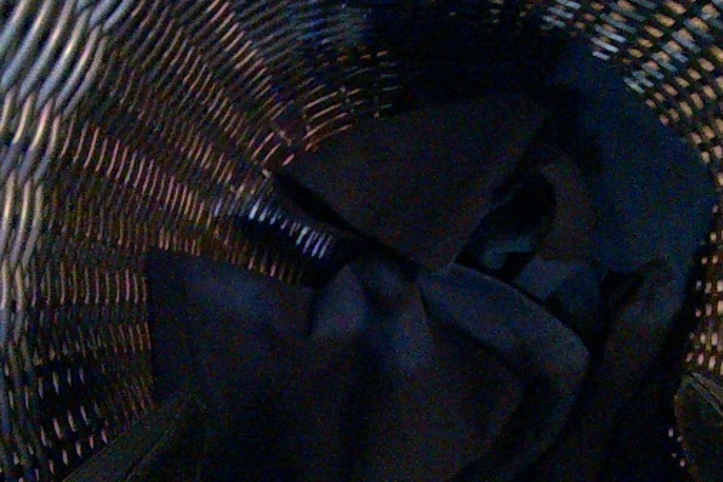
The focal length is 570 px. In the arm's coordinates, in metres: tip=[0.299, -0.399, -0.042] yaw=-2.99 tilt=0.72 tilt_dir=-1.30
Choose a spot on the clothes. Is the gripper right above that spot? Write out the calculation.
Clothes: at (425, 345)
Going straight down, the gripper lands at: (435, 379)
Error right in the image ≈ -0.005 m
Error up in the image ≈ 0.015 m
Image right, in the arm's axes = (cos(yaw), sin(yaw)) = (cos(-2.99), sin(-2.99)) = (-0.989, -0.151)
Image up, in the arm's axes = (-sin(yaw), cos(yaw)) = (0.151, -0.989)
Move = error right × image right + error up × image up = -0.005 × (-0.989, -0.151) + 0.015 × (0.151, -0.989) = (0.007, -0.014) m
Goal = tip + move = (0.299, -0.399) + (0.007, -0.014) = (0.306, -0.413) m
Length of the move = √(0.007² + (-0.014)²) = 0.016 m
Lined up (within 0.02 m)? 0.016 < 0.02, so yes
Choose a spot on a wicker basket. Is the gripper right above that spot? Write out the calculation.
Wicker basket: at (55, 129)
Going straight down, the gripper lands at: (435, 379)
Error right in the image ≈ -0.147 m
Error up in the image ≈ 0.094 m
Image right, in the arm's axes = (cos(yaw), sin(yaw)) = (cos(-2.99), sin(-2.99)) = (-0.989, -0.151)
Image up, in the arm's axes = (-sin(yaw), cos(yaw)) = (0.151, -0.989)
Move = error right × image right + error up × image up = -0.147 × (-0.989, -0.151) + 0.094 × (0.151, -0.989) = (0.160, -0.071) m
Goal = tip + move = (0.299, -0.399) + (0.160, -0.071) = (0.459, -0.470) m
Length of the move = √(0.160² + (-0.071)²) = 0.175 m
Lined up (within 0.02 m)? 0.175 ≥ 0.02, so no
